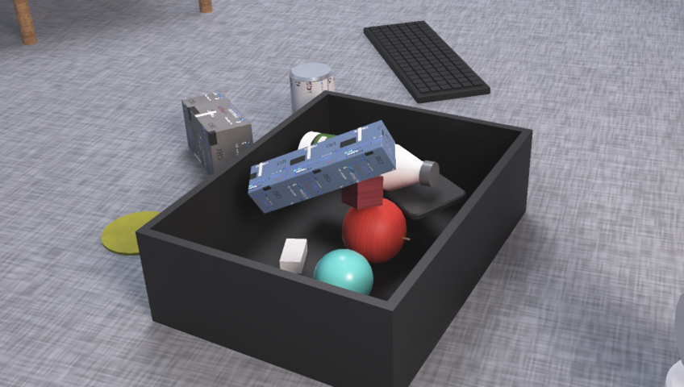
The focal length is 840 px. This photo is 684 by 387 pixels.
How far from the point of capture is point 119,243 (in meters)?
1.078

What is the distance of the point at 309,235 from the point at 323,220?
3.9cm

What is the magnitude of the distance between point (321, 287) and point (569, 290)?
13.01 inches

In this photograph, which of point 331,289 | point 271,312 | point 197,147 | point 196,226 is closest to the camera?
point 331,289

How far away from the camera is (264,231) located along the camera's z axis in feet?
3.575

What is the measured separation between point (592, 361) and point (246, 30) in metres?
1.130

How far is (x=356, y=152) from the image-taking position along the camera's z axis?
0.918 meters

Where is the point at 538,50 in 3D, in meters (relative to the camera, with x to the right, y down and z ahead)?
(0.373, -0.272, 1.602)

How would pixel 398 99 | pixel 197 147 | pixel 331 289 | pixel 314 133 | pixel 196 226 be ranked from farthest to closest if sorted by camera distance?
pixel 398 99, pixel 197 147, pixel 314 133, pixel 196 226, pixel 331 289

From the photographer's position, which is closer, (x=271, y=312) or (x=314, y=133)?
(x=271, y=312)

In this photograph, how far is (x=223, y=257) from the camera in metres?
0.838

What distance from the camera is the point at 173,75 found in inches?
61.56

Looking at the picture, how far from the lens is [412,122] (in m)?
1.123

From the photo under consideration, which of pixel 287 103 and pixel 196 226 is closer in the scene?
pixel 196 226

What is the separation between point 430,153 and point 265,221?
23.8 centimetres

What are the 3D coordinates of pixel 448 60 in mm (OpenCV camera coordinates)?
(194, -241, 1529)

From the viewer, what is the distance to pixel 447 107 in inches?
55.06

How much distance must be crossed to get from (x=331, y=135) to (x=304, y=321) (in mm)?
314

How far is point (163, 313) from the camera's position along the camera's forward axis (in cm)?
92.9

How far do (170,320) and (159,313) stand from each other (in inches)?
0.62

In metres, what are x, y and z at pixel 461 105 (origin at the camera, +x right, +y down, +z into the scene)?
(0.199, -0.147, 1.405)

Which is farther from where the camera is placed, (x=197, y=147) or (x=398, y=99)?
(x=398, y=99)

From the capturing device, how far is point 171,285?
35.35 inches
